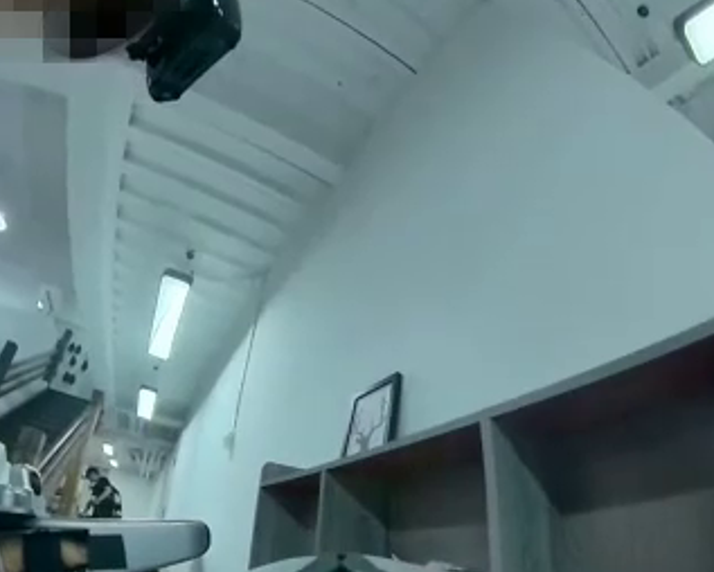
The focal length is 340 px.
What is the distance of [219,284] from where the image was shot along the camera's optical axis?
251.7 centimetres

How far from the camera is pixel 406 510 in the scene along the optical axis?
0.461m

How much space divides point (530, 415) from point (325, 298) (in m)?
0.972

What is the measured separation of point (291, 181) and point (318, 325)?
42.49 inches

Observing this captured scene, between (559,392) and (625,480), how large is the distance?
138mm

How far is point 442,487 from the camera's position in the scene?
1.419 ft

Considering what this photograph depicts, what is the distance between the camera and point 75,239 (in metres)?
1.884

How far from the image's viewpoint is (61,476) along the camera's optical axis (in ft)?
8.120

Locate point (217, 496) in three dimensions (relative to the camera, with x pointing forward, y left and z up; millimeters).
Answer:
(1447, 742, -1062)

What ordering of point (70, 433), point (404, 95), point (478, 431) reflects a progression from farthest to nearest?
point (70, 433), point (404, 95), point (478, 431)

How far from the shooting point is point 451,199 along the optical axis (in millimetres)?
793

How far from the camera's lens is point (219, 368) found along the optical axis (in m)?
2.707

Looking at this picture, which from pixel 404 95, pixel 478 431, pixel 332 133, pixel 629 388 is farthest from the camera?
pixel 332 133

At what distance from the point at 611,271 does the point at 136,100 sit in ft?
6.748

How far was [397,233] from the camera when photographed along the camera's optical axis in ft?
3.111

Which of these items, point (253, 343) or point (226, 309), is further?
point (226, 309)

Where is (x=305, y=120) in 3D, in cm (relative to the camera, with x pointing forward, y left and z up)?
(166.4, 23.9, 81.0)

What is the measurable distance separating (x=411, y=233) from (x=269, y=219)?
1.438m

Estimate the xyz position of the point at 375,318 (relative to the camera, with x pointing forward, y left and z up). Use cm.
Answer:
(84.5, -4.5, -7.9)

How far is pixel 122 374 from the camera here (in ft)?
11.519

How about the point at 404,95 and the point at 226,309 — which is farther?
the point at 226,309

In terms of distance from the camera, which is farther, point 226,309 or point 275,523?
point 226,309

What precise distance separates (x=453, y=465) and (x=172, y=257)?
2.447 metres
